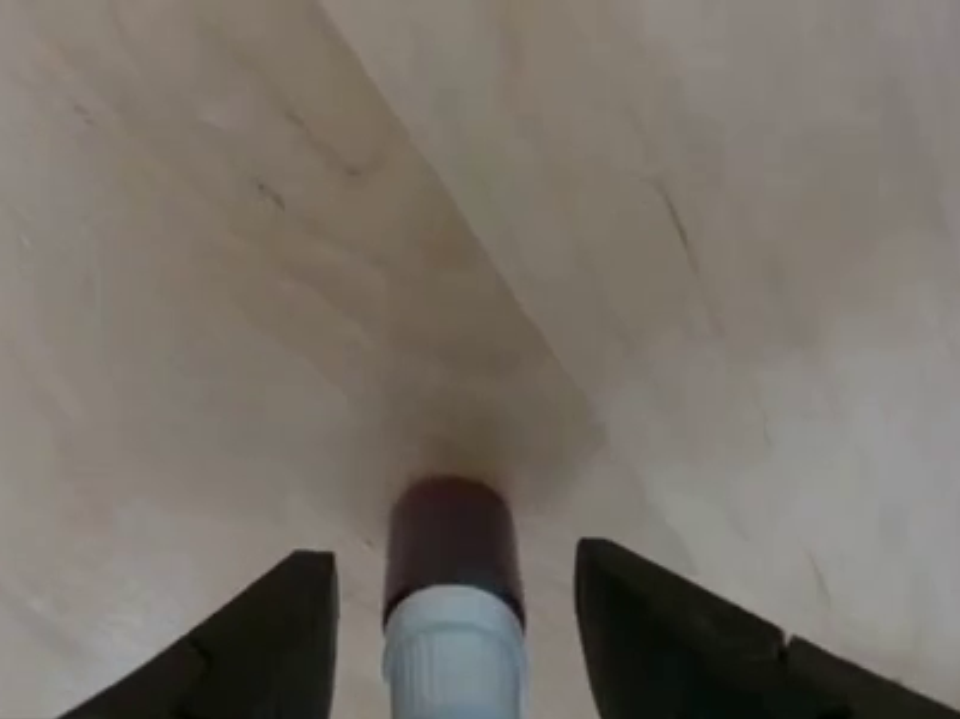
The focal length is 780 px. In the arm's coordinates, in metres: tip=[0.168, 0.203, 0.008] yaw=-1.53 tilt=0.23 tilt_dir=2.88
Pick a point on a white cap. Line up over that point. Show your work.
White cap: at (453, 662)
Where the gripper would land: (459, 566)
Error right in the image ~ -0.002 m
Error up in the image ~ 0.006 m (measured parallel to the ground, though from here the point appears below the landing spot)
Image right, in the arm's axes = (cos(yaw), sin(yaw)) = (cos(-1.53), sin(-1.53)) = (0.041, -0.999)
Image up, in the arm's axes = (-sin(yaw), cos(yaw)) = (0.999, 0.041)
Move = error right * image right + error up * image up = -0.002 * (0.041, -0.999) + 0.006 * (0.999, 0.041) = (0.006, 0.002) m
Goal = tip + move = (0.168, 0.203) + (0.006, 0.002) = (0.174, 0.205) m
Distance to move = sqrt(0.006**2 + 0.002**2) = 0.006 m
Lined up before the move (within 0.02 m)? 0.006 < 0.02, so yes
